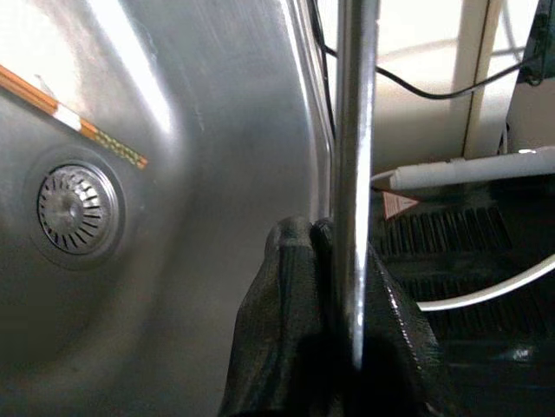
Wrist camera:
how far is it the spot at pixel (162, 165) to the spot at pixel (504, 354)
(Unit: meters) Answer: 0.399
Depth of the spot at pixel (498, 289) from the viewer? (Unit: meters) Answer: 0.273
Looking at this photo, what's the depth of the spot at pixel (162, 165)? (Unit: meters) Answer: 0.411
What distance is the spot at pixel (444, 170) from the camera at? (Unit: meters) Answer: 0.485
